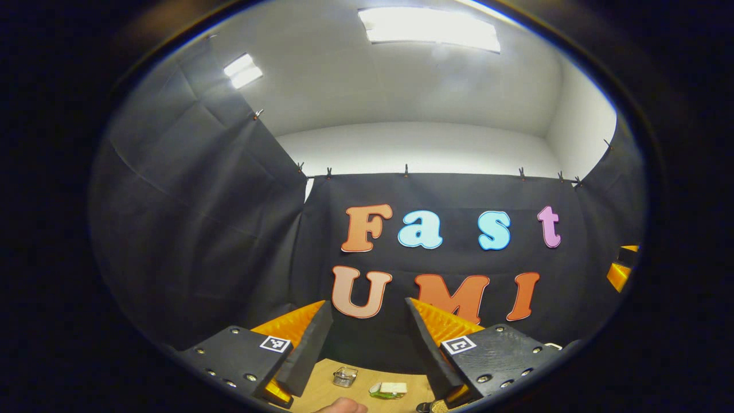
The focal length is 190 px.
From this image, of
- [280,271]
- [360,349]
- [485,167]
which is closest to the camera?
[360,349]

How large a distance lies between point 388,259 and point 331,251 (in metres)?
0.325

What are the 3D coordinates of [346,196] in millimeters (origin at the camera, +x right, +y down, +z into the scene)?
(-126, -99, 1147)

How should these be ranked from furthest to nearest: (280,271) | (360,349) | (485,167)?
(485,167) > (280,271) > (360,349)

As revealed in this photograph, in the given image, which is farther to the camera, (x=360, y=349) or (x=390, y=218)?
(x=390, y=218)

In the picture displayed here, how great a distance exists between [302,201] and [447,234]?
3.239 feet

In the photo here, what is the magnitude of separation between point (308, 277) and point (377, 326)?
1.583 ft

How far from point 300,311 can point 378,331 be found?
2.472 ft

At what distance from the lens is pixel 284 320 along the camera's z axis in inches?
3.73

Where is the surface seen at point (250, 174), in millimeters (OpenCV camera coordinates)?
(-572, -204, 766)

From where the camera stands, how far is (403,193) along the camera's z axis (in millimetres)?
1032

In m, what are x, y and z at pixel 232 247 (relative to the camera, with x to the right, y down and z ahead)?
(-0.581, 0.184, 0.630)

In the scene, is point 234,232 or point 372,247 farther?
point 372,247

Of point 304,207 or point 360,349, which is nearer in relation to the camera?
point 360,349

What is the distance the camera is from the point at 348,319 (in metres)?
0.721

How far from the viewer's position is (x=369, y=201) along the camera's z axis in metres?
1.074

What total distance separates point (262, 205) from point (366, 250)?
2.000ft

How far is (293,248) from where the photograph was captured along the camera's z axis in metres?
1.033

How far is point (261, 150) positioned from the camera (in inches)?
32.91

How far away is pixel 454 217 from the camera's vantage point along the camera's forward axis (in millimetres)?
855

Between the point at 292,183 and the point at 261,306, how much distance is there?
0.887 m

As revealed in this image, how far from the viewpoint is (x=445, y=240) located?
815 millimetres

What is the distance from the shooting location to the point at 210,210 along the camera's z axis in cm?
52.6
